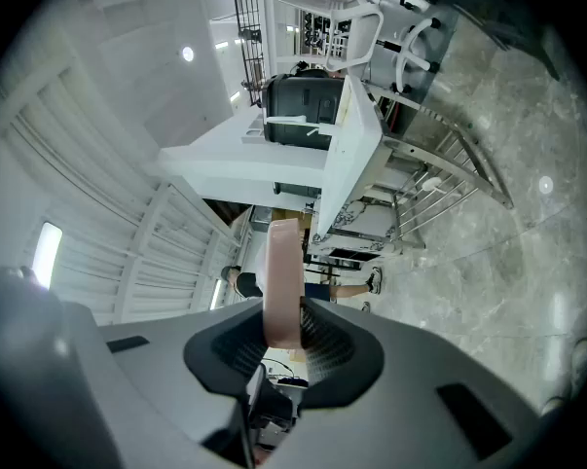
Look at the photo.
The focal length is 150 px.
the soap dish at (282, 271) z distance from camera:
10.4 cm
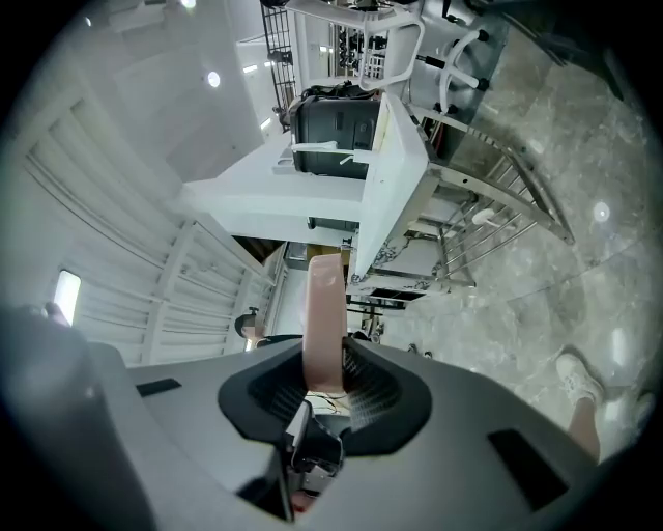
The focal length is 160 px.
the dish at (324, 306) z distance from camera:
10.2 cm
